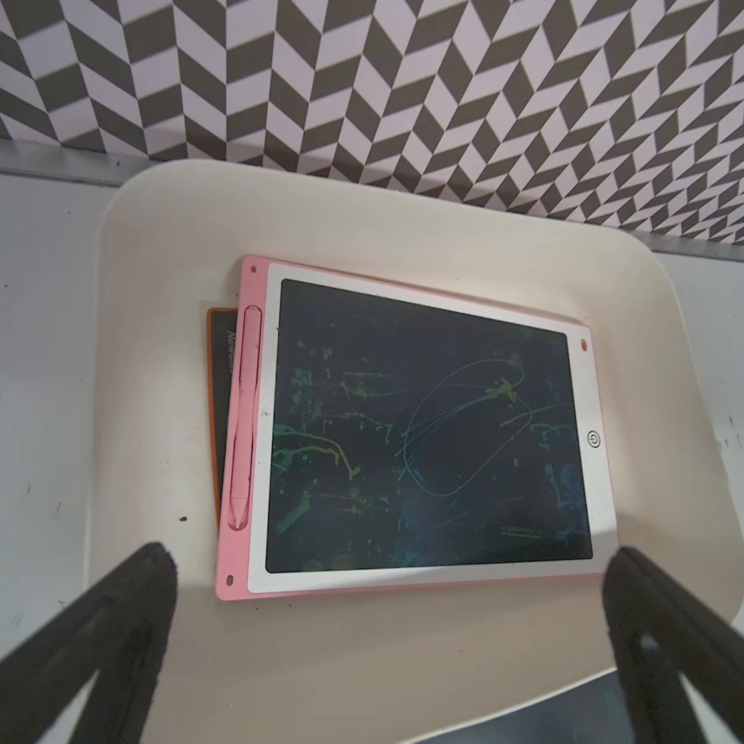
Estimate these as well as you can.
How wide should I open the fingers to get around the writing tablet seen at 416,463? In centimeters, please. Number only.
18.6
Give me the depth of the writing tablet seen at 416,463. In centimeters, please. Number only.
27.6
